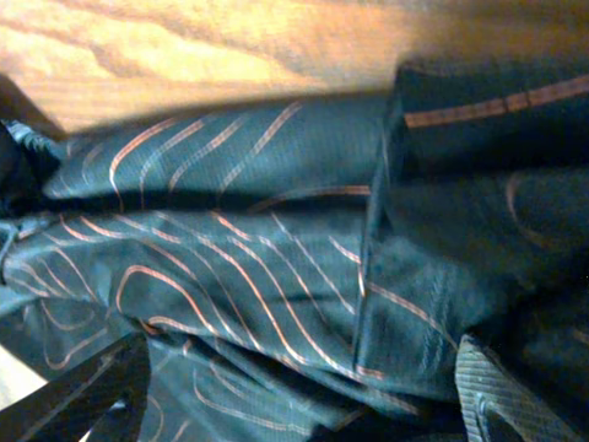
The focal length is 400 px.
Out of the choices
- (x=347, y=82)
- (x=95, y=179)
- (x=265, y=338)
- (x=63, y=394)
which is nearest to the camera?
(x=63, y=394)

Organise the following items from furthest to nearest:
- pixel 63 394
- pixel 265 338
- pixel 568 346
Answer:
pixel 265 338 > pixel 568 346 > pixel 63 394

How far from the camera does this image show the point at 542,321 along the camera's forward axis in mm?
91

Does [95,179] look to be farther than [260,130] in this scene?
Yes

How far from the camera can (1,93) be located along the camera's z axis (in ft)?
0.707

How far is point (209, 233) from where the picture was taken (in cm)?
13.9

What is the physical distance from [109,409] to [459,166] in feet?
0.301

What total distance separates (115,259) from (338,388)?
0.104 meters

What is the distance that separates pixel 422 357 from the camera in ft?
0.351

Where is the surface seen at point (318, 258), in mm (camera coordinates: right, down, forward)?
(8, 12, 124)

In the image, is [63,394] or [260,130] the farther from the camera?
[260,130]

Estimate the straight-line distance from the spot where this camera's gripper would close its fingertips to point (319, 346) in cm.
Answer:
3.2

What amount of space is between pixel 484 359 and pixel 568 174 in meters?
0.042

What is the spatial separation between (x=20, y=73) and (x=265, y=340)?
0.183 metres

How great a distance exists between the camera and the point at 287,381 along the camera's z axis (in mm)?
141

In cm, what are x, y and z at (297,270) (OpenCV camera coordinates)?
(0.1, 1.6, 12.9)

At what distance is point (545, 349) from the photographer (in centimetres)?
9.0

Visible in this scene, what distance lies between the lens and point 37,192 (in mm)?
196

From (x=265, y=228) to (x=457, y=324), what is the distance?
6.3 cm

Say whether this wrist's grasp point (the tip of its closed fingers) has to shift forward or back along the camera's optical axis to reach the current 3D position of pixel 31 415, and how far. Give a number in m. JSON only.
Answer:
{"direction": "back", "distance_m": 0.036}

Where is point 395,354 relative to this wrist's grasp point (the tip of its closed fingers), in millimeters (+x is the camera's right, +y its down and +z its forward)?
(26, 3, 15)

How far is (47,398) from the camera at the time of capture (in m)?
0.064

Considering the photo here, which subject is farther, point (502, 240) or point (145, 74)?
point (145, 74)

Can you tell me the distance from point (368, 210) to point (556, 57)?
0.055 m

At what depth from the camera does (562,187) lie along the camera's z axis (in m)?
0.083

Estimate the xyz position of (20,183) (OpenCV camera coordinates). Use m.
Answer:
(-0.134, -0.018, 0.195)

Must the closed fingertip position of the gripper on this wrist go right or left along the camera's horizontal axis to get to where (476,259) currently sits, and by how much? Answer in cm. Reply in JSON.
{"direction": "right", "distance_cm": 4.1}
